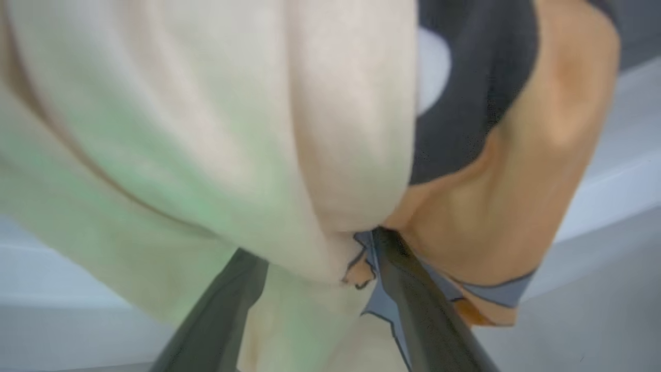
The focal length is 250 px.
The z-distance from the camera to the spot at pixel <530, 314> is 0.34 metres.
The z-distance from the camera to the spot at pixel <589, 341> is 0.33 metres.
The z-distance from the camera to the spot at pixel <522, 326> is 0.33 metres.
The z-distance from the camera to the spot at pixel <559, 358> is 0.31 metres.
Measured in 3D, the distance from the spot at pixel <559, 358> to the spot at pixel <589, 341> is 0.07 metres.
